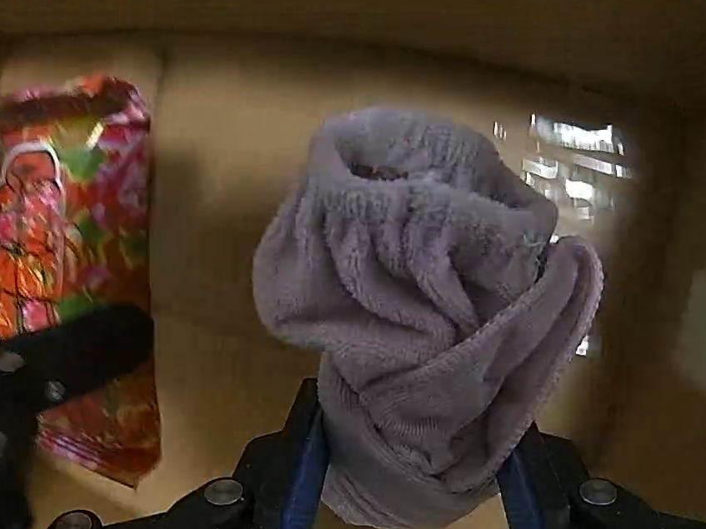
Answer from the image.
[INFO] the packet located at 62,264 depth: 12.4 cm
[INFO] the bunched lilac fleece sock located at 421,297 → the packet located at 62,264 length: 10.8 cm
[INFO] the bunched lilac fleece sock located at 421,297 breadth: 5.9 cm
